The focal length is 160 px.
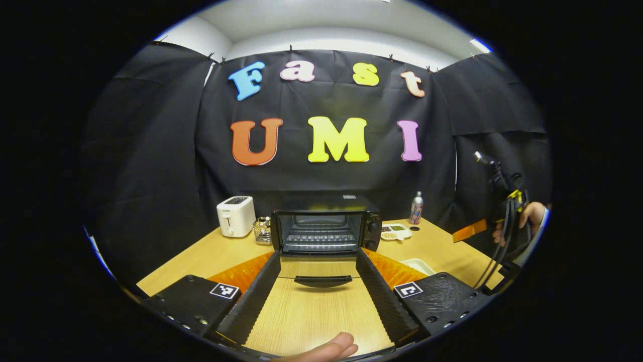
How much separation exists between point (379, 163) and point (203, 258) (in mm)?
963

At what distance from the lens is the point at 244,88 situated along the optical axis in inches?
29.37

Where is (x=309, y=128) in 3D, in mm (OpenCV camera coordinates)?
(-56, -342, 832)

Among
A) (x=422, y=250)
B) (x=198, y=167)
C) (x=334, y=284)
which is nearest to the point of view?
(x=334, y=284)

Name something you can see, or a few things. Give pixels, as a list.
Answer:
- counter [306,322]

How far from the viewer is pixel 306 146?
841mm

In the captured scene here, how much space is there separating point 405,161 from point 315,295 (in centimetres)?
88.1

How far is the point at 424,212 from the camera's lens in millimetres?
886

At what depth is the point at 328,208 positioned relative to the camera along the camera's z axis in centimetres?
46.6

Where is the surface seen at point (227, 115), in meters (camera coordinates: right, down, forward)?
(-0.547, -0.460, 0.753)

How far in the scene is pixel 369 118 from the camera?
0.83 meters

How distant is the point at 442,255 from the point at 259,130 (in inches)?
42.17

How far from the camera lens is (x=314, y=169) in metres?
0.85

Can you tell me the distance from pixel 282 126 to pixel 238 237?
0.67 meters

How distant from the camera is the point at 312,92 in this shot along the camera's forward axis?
31.54 inches

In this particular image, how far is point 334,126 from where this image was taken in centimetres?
83.7

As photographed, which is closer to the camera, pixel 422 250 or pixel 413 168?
pixel 422 250

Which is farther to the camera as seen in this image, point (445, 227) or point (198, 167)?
point (445, 227)
